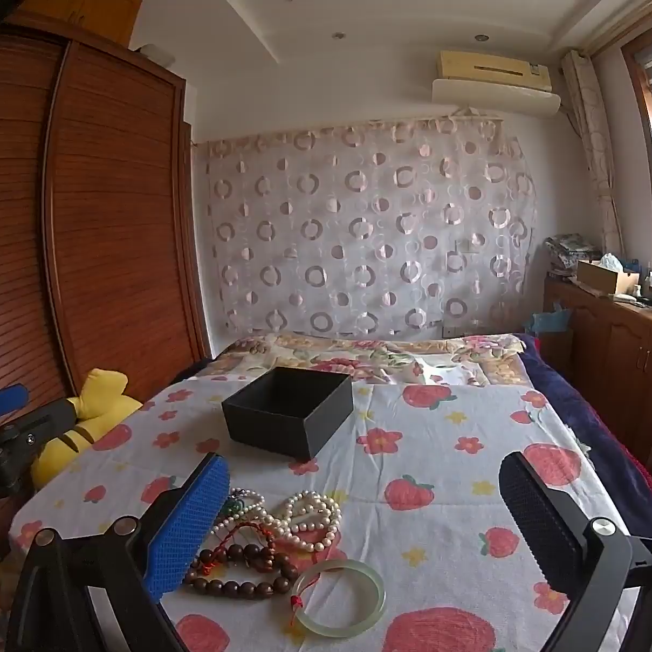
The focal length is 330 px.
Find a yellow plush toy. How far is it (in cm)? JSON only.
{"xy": [101, 405], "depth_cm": 62.3}
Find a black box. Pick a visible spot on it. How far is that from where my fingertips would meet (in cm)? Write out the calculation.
Where the fingertips would meet: pixel (367, 455), depth ≈ 12.9 cm
Black box: pixel (310, 395), depth ≈ 47.9 cm
Ahead = object depth − fingertip depth = 47.9 − 12.9 = 35.0 cm
Right of the fingertips ≈ -7.9 cm
Down from the fingertips ≈ 0.9 cm
Straight-line distance = √(ahead² + right² + down²) = √(35.0² + (-7.9)² + 0.9²) = 35.9 cm
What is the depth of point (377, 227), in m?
2.042
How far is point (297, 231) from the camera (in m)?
2.083
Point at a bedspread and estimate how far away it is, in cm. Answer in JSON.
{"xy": [412, 463], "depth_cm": 35.7}
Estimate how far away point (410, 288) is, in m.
2.177
